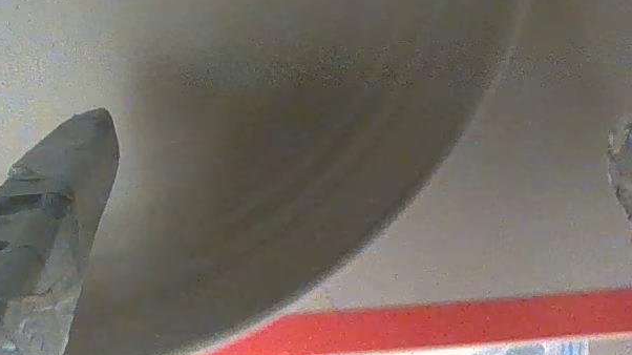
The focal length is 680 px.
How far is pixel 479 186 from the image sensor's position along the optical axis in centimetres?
14.9

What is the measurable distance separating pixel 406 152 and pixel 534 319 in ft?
0.155

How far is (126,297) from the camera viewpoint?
0.457ft

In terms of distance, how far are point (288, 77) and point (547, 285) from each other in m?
0.072

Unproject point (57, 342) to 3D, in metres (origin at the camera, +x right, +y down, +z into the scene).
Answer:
(-0.038, 0.024, 0.099)

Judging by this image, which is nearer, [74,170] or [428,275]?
[74,170]

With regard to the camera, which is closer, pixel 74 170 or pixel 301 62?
pixel 74 170

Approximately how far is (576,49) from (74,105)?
114 millimetres

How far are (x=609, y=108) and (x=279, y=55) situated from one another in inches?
2.90

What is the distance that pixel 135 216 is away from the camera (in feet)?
0.491

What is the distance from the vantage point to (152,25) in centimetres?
15.5

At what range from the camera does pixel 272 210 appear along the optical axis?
0.475 ft

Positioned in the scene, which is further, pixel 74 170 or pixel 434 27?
pixel 434 27

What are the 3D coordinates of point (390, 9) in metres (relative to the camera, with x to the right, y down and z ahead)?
(0.016, -0.037, 0.148)

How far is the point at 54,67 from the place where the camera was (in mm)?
155

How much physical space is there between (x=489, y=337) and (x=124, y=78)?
99 mm

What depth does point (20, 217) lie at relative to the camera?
9.8cm

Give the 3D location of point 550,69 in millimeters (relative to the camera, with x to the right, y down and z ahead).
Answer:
(52, -24, 150)

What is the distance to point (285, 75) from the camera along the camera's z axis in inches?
5.95

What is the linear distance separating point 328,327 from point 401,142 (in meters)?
0.043

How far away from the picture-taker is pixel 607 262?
0.477ft
